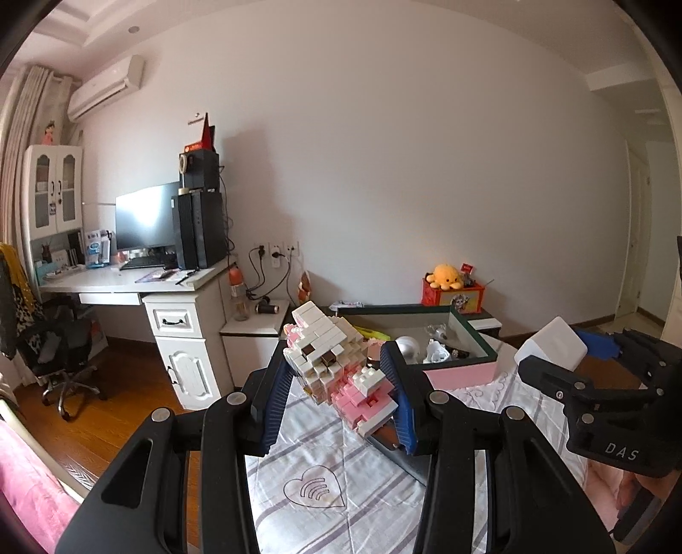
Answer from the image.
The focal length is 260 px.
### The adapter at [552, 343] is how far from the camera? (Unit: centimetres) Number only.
11.9

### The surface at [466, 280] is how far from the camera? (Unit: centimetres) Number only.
142.3

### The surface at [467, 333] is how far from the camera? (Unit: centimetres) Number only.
48.7

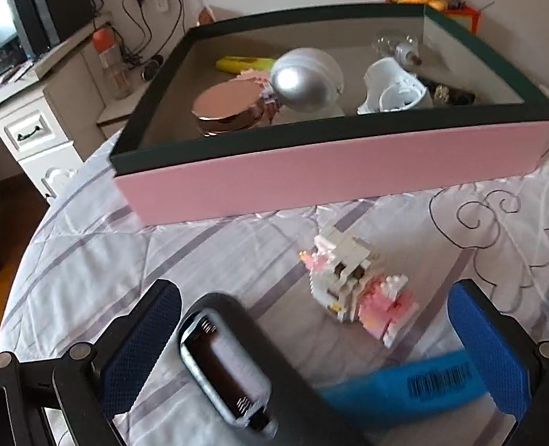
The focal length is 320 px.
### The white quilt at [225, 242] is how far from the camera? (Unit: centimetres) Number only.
18.9

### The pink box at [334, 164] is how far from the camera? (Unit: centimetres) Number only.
16.7

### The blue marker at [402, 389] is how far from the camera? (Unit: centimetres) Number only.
11.1

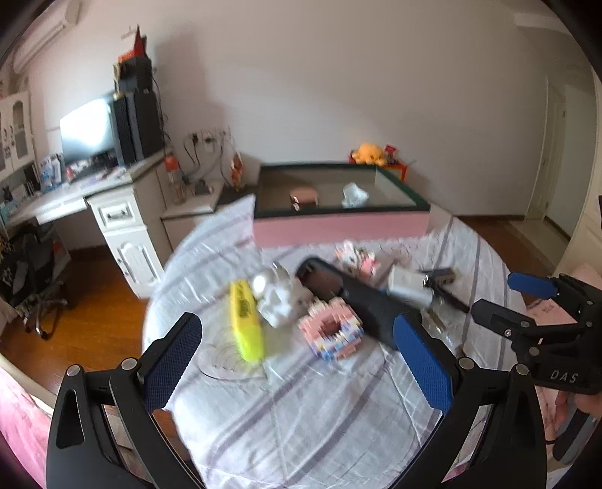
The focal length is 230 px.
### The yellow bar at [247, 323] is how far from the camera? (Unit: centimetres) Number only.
21.1

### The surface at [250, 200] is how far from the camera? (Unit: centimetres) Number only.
46.5

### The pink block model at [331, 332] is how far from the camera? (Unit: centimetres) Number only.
19.3

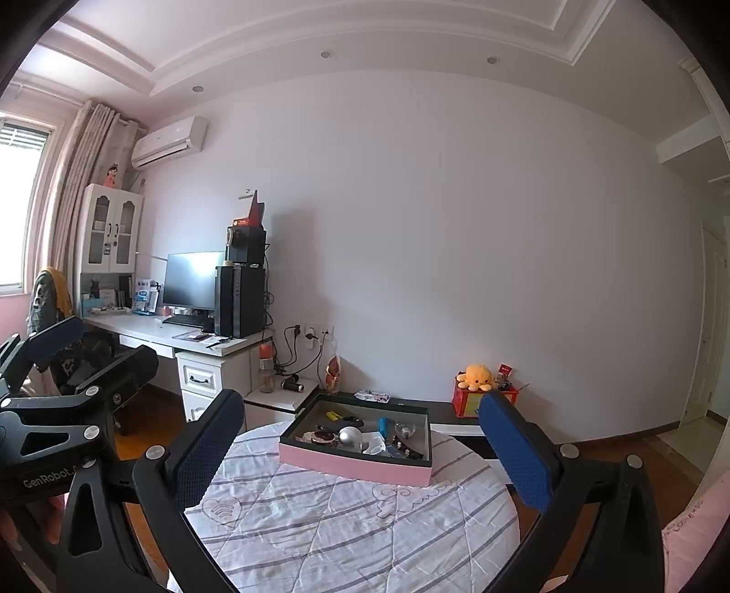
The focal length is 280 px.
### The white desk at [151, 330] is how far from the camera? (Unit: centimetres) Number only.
131.6

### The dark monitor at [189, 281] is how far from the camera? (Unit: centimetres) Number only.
155.1

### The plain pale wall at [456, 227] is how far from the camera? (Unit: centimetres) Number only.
145.3

